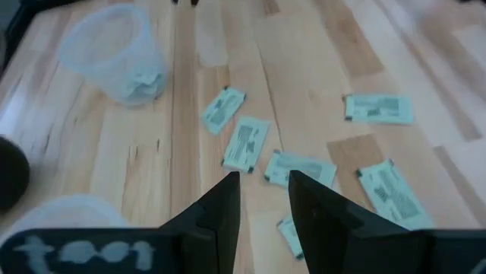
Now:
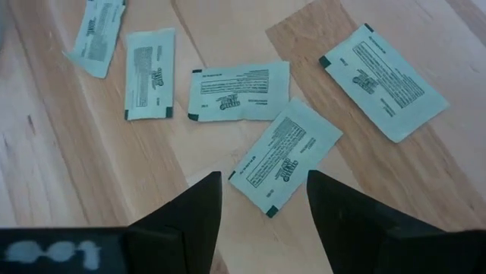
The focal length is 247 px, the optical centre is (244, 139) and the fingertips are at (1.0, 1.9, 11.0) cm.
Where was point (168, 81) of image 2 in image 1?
[256, 151]
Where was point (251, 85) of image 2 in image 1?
[309, 171]
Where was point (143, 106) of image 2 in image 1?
[235, 161]
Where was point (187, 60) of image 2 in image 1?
[272, 143]
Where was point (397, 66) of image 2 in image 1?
[404, 191]
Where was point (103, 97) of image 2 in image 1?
[211, 146]
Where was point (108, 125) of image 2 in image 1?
[207, 165]
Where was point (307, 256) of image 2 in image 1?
out of view
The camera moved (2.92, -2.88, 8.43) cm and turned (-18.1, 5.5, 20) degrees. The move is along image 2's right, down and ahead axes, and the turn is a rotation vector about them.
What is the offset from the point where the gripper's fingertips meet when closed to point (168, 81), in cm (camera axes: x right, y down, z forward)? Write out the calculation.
In image 1: (256, 151)
Lens distortion: small
Without the rotation = (256, 151) rotated by (18.1, -5.5, -20) degrees = (222, 72)
Shift in x = 222 - 168 = 54 px
Pixels from centre = 222 - 244 = -22 px
Depth = (focal length · move right - pixels from centre · move ahead) / shift = (247 · 2.92 - (-22) · 8.43) / 54 = (721.24 - (-185.46)) / 54 = 906.7 / 54 = 16.8 cm
Right of the camera = (x - centre x) · depth / focal length = (168 - 244) · 16.8 / 247 = -5.2 cm
Down from the camera = (y - centre y) · depth / focal length = (81 - 139) · 16.8 / 247 = -3.9 cm
From the fingertips = (right, down, depth) - fingertips = (-5.2, -3.9, 16.8) - (1.0, 1.9, 11.0) = (-6.2, -5.8, 5.8) cm
Would closing now pinch that exact spot? no
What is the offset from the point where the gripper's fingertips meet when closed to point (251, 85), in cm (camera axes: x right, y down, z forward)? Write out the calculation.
In image 1: (309, 171)
Lens distortion: small
Without the rotation = (309, 171) rotated by (18.1, -5.5, -20) degrees = (279, 74)
Shift in x = 279 - 251 = 28 px
Pixels from centre = 279 - 244 = 35 px
Depth = (focal length · move right - pixels from centre · move ahead) / shift = (247 · 2.92 - 35 · 8.43) / 28 = (721.24 - 295.05) / 28 = 426.19 / 28 = 15.2 cm
Right of the camera = (x - centre x) · depth / focal length = (251 - 244) · 15.2 / 247 = 0.4 cm
Down from the camera = (y - centre y) · depth / focal length = (85 - 139) · 15.2 / 247 = -3.3 cm
From the fingertips = (right, down, depth) - fingertips = (0.4, -3.3, 15.2) - (1.0, 1.9, 11.0) = (-0.6, -5.2, 4.2) cm
Would closing now pinch that exact spot? no
